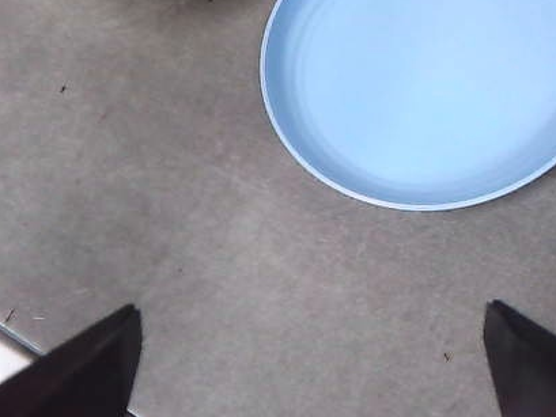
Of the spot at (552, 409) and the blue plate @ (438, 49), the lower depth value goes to the spot at (552, 409).
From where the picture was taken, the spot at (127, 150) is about 410 millimetres away.
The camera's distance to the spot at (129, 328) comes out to 119 millimetres.
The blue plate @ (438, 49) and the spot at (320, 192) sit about 113 millimetres from each other.
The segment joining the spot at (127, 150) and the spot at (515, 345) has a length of 342 millimetres.
